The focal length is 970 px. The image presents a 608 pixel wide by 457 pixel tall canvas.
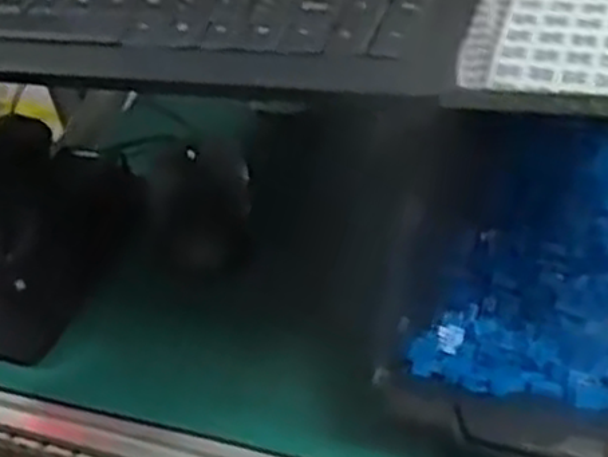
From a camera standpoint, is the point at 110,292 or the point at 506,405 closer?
the point at 506,405

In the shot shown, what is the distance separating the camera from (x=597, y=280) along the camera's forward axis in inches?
18.21

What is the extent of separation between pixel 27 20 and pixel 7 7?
19mm

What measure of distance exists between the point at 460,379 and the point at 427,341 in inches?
1.12

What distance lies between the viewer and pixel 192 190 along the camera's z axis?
0.556 metres

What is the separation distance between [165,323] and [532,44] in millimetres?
247

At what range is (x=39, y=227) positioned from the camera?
1.799ft

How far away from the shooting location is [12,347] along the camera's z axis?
556mm

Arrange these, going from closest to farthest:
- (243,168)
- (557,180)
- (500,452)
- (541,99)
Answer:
(541,99) → (500,452) → (557,180) → (243,168)

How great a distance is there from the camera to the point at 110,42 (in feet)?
1.311

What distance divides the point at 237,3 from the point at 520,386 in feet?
0.649

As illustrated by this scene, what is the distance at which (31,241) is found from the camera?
1.775 ft

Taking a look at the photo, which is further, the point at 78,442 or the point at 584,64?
the point at 78,442

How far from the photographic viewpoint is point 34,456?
0.483 m

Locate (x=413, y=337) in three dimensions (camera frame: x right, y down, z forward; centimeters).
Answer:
(4.9, 4.8, 43.4)

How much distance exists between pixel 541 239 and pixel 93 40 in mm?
235

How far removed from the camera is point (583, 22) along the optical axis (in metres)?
0.368

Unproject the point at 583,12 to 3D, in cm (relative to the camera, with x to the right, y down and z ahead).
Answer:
(10.5, -8.1, 37.0)

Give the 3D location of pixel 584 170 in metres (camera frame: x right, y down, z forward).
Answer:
(0.146, -0.030, 0.511)

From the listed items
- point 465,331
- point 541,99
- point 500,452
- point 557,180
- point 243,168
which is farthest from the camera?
point 243,168

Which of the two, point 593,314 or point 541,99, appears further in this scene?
point 593,314

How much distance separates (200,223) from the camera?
54.4cm

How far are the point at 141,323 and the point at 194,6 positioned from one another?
18.5 centimetres
